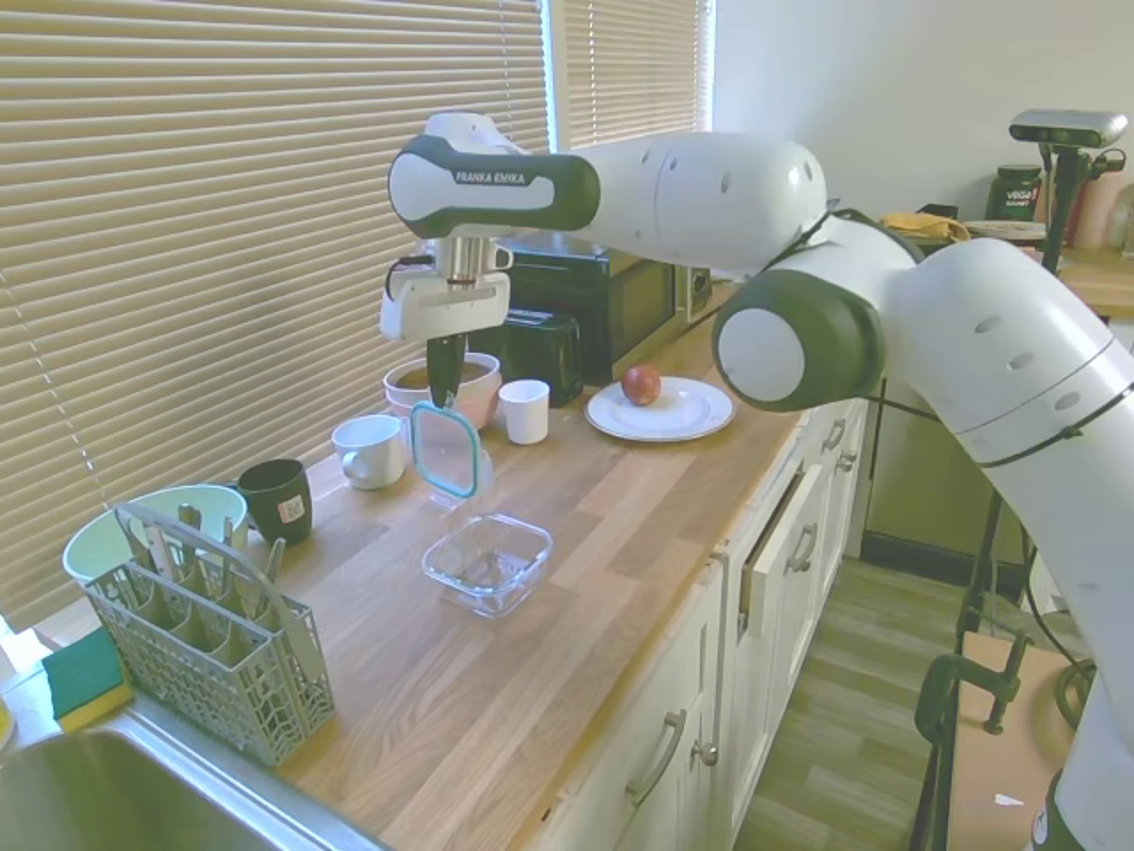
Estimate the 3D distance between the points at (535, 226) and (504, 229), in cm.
14.1
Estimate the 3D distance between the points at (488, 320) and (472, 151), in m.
0.264
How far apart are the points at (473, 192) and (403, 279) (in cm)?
18.7
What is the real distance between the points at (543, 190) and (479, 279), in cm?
29.7
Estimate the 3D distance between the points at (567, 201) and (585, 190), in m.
0.018
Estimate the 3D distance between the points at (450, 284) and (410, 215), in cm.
15.5
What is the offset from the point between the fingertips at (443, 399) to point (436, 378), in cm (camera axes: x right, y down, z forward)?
-0.5, -2.7, -2.1
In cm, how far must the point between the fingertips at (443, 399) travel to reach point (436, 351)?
7.2
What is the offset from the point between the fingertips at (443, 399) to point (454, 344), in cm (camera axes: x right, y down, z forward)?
1.9, -6.9, -3.2
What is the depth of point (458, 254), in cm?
81.0
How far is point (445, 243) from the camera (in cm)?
80.4
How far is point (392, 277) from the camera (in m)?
0.780
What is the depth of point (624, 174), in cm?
57.0
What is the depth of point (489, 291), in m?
0.906
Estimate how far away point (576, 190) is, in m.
0.575
